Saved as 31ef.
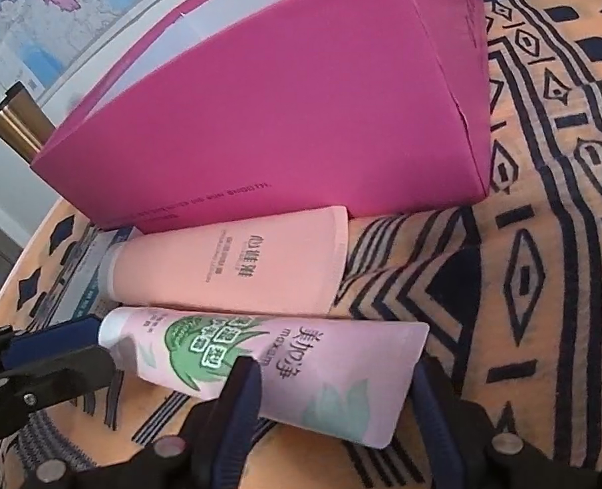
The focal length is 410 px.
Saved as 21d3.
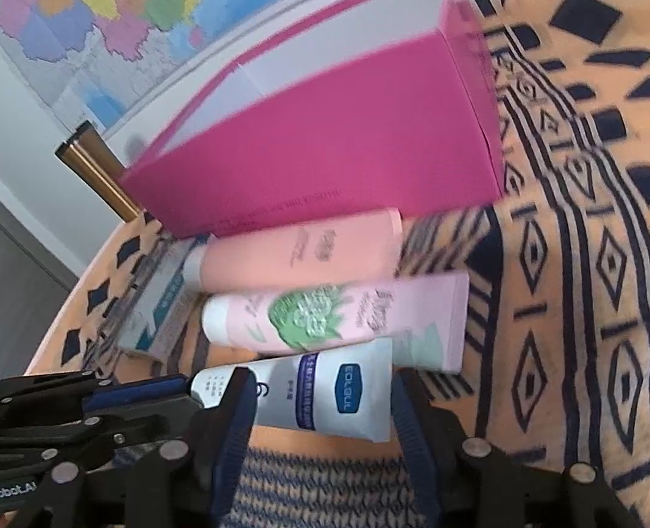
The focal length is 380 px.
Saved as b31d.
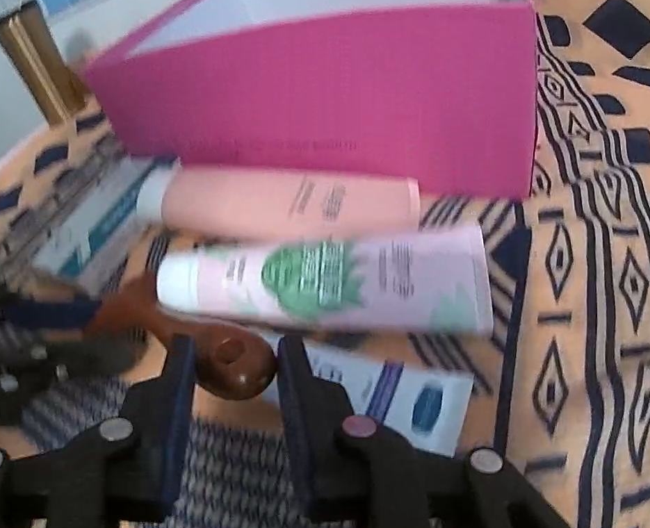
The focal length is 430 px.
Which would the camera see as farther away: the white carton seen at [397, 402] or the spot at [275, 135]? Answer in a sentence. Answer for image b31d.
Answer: The more distant is the spot at [275, 135].
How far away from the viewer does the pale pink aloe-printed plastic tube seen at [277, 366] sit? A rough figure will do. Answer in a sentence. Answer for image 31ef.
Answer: The pale pink aloe-printed plastic tube seen at [277, 366] sits about 0.13 m away.
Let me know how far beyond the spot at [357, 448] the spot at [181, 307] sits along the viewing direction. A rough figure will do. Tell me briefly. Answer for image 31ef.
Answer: 0.08 m, approximately.
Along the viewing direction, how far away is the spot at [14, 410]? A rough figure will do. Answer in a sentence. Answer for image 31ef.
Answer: It's about 0.12 m away.
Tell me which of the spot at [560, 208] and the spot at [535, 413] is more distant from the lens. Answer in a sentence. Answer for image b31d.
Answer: The spot at [560, 208], it's more distant.
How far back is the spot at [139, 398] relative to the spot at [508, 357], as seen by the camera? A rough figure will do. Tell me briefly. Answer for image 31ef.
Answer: Just about 0.08 m.
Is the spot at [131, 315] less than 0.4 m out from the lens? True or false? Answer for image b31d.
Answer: True.
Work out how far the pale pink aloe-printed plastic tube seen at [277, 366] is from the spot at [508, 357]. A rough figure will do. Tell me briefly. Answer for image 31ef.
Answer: approx 0.07 m
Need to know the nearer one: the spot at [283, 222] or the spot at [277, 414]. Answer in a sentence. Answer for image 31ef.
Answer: The spot at [277, 414] is closer.
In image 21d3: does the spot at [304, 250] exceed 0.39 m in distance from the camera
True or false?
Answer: False.
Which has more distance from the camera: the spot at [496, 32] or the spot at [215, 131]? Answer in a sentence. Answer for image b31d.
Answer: The spot at [215, 131] lies farther out.
